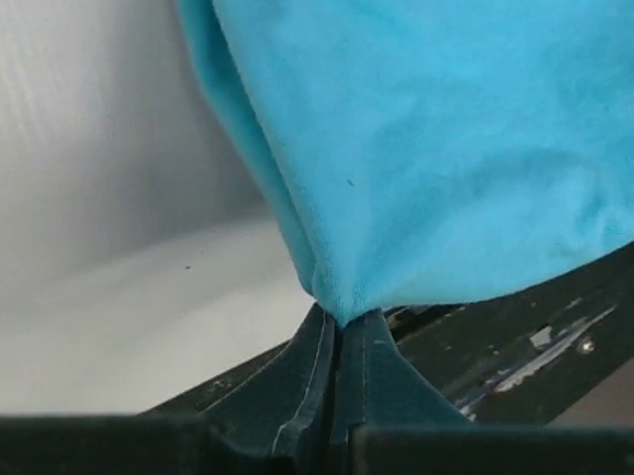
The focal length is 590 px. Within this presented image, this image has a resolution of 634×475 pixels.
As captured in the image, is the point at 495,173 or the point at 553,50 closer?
the point at 495,173

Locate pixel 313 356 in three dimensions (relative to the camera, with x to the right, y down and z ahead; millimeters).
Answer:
(0, 21, 104)

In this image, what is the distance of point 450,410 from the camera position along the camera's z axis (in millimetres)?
80

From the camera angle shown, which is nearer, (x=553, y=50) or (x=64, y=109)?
(x=64, y=109)

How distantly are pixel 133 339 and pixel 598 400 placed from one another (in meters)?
0.325

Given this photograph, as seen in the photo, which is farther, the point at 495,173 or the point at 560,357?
the point at 560,357

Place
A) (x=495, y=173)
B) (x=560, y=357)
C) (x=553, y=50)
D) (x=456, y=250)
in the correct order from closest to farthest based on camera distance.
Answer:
(x=456, y=250) → (x=495, y=173) → (x=553, y=50) → (x=560, y=357)

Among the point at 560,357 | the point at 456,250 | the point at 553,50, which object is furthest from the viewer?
the point at 560,357

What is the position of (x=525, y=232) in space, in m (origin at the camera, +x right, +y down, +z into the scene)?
(0.060, -0.002, 0.166)

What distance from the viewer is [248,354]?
0.220 m

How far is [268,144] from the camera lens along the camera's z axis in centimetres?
15.2

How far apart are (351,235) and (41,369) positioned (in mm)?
108

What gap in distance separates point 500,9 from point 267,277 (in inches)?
4.82

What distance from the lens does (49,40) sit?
154mm

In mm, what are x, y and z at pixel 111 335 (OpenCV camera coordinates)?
(-63, 30, 190)

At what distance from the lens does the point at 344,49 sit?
166 millimetres

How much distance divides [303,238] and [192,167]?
60mm

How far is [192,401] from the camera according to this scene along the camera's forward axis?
0.214m

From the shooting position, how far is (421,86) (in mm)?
180

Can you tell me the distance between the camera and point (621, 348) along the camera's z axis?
1.243 feet

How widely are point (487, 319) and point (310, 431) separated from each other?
241 mm

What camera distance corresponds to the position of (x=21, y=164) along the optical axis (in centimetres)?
16.0
